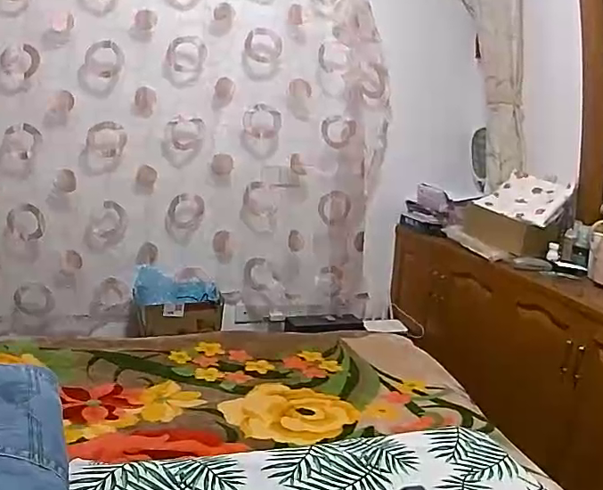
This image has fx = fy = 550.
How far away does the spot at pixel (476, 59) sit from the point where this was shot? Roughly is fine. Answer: 253 centimeters
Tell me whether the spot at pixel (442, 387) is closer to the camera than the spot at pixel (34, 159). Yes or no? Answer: Yes
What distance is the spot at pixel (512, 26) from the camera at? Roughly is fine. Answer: 221 centimeters
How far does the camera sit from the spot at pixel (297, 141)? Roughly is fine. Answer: 234 centimeters
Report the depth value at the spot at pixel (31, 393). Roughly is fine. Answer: 43 centimeters
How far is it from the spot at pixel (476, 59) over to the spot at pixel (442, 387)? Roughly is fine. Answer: 174 centimeters
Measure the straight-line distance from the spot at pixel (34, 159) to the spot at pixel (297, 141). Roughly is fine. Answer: 108 centimeters
